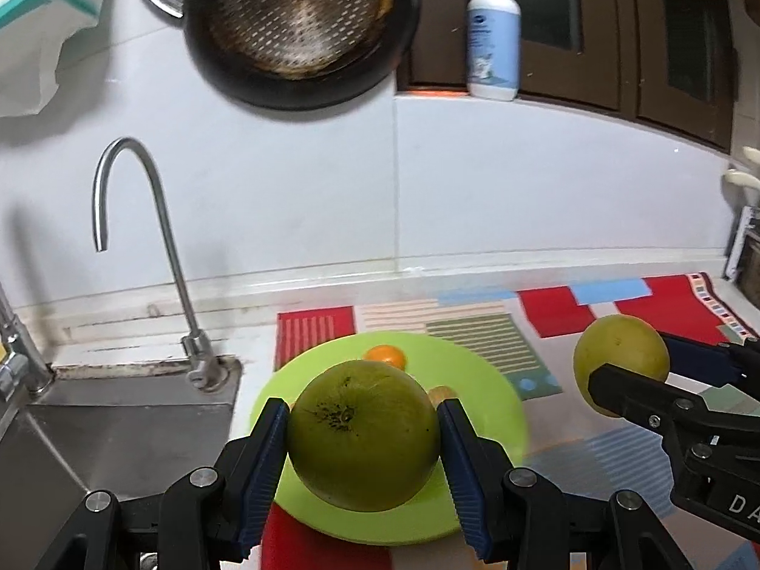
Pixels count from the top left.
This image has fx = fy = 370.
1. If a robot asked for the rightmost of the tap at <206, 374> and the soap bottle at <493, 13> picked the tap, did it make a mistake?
yes
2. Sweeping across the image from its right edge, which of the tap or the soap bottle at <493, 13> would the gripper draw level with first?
the soap bottle
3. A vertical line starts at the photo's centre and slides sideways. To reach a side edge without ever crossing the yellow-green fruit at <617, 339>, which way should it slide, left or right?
left
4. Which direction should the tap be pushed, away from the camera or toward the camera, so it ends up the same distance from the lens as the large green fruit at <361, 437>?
toward the camera
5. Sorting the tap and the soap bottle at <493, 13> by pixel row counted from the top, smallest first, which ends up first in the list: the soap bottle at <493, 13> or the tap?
the soap bottle
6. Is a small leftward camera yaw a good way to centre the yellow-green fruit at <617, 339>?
no
